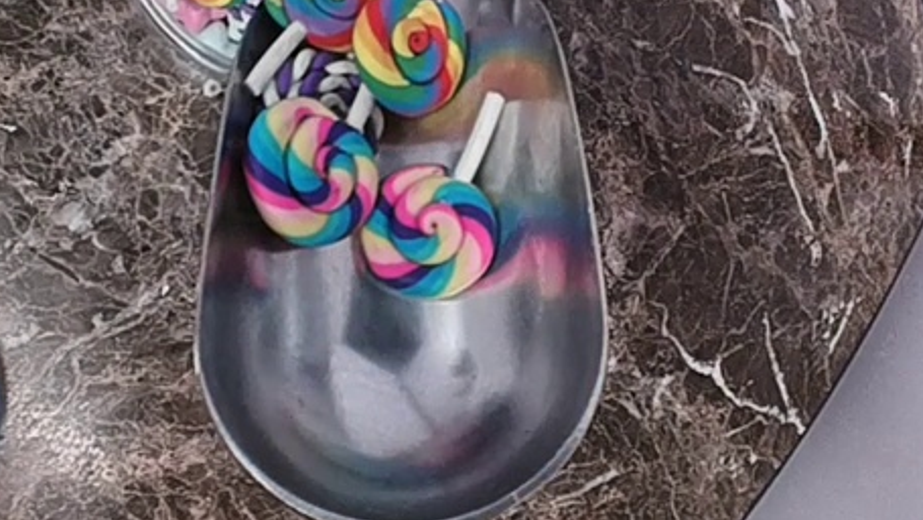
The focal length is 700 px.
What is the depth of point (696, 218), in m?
0.329
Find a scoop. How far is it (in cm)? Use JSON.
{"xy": [400, 419], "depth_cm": 9.6}
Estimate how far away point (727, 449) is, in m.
0.372
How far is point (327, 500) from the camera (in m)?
0.084
